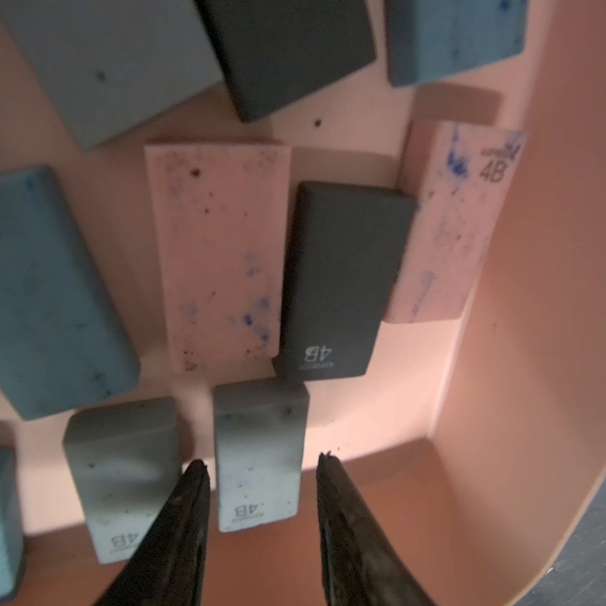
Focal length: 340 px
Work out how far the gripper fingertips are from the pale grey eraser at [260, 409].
Something like 26 millimeters.

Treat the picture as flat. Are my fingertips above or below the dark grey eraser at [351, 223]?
The fingertips appear below the dark grey eraser at [351, 223] in the picture.

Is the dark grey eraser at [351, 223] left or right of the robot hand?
Right, as far as I can tell.

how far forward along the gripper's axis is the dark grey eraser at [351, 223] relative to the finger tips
Looks like 5 millimeters.

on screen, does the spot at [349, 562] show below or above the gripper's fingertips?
In the camera image, the spot at [349, 562] is below the gripper's fingertips.

